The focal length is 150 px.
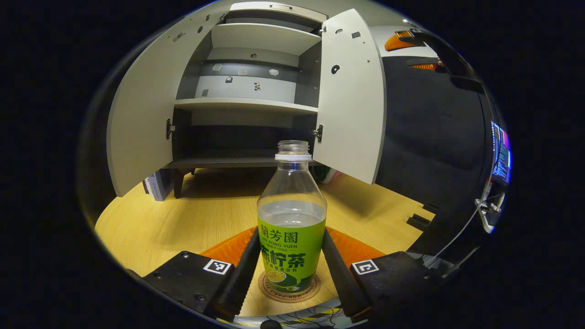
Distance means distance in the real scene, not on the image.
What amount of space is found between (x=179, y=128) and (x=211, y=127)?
19.2cm

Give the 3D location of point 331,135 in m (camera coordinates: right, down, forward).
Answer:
(0.113, -0.101, 0.401)

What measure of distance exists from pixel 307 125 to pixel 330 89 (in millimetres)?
183

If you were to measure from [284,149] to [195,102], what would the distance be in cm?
35.8

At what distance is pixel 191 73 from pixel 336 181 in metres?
0.806

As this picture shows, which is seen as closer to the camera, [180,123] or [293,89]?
[180,123]

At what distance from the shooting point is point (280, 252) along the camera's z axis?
0.097 metres

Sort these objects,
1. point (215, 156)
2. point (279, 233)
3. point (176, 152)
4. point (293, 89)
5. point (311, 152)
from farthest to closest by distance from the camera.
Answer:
point (293, 89) → point (311, 152) → point (215, 156) → point (176, 152) → point (279, 233)

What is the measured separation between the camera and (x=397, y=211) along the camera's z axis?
391 mm

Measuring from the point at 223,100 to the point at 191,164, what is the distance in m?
0.221

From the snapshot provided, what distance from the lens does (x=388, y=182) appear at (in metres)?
0.950

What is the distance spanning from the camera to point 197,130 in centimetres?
50.6

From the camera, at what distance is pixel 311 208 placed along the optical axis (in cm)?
10.5

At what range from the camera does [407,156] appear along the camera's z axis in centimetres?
86.9

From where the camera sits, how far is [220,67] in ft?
1.532

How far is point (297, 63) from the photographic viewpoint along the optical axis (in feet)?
2.013

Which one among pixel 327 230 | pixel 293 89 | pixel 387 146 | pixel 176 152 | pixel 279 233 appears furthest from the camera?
pixel 387 146

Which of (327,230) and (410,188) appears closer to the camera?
(327,230)

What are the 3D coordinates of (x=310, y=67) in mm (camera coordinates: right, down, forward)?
(82, -496, 499)

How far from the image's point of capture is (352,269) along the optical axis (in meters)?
0.062

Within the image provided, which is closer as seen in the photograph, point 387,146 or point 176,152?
point 176,152

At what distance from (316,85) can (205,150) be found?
52.4cm

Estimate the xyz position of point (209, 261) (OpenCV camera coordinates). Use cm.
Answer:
(-5.2, 6.8, 6.2)
